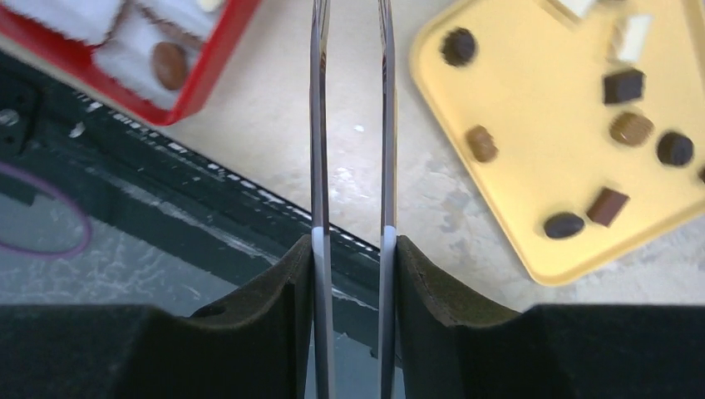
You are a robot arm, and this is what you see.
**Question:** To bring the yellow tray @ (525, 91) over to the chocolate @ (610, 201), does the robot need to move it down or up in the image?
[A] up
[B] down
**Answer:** [B] down

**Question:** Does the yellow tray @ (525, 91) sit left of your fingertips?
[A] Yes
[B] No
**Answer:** [B] No

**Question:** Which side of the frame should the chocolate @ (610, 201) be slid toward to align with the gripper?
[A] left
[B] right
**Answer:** [A] left

